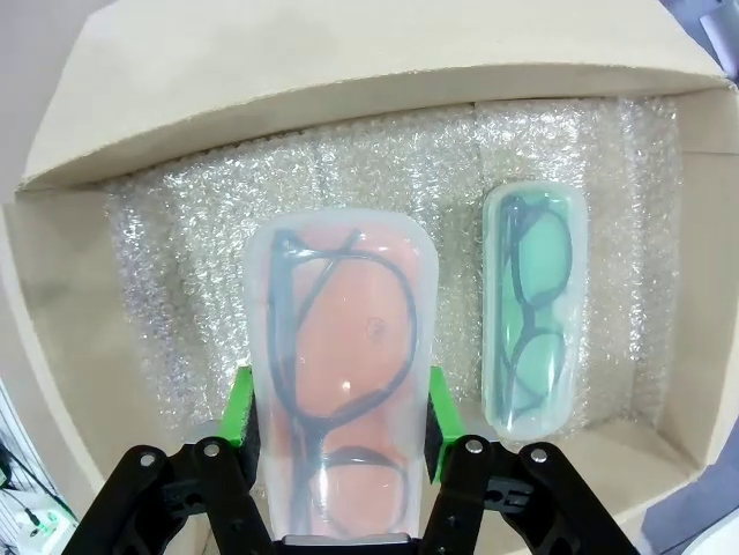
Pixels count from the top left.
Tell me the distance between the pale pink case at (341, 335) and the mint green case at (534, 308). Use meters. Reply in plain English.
Straight line: 0.145 m.
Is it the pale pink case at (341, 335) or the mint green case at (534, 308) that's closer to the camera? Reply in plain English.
Going with the pale pink case.
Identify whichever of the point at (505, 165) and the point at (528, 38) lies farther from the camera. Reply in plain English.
That's the point at (505, 165).
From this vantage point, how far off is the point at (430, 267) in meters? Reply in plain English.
Depth: 0.129 m.
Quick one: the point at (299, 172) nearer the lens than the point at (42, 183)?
no
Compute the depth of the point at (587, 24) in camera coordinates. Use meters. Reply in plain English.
Around 0.143 m.
